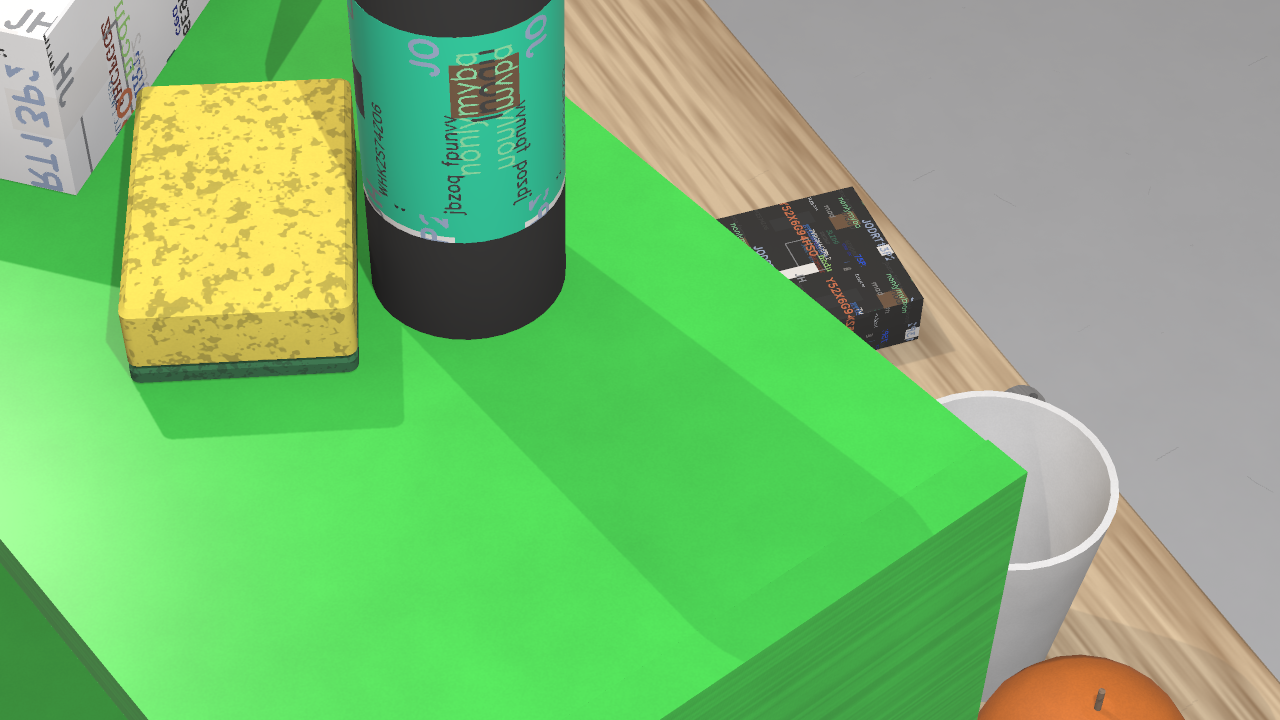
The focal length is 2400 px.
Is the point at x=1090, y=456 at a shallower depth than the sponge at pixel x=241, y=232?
No.
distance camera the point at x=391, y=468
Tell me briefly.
684 mm.
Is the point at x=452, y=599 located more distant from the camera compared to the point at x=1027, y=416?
No.
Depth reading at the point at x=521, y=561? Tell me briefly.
662 mm from the camera.
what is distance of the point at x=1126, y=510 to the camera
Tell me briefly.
Close to 1009 mm.
